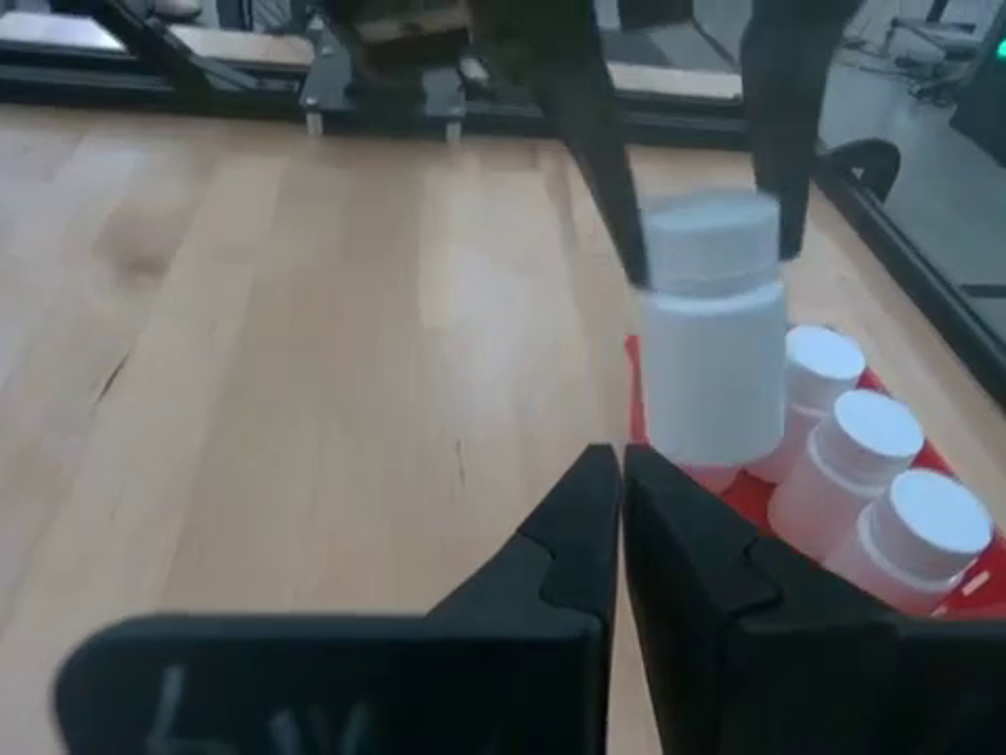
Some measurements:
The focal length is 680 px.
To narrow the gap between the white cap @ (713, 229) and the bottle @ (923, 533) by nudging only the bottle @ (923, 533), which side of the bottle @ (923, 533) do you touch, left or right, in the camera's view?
right
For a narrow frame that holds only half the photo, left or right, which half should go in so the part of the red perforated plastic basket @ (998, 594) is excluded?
left
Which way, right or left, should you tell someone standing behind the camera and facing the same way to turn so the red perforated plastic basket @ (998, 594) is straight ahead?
right
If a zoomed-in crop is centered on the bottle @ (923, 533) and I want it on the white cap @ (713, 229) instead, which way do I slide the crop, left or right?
left
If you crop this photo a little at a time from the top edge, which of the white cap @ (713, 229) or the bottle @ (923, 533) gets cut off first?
the white cap
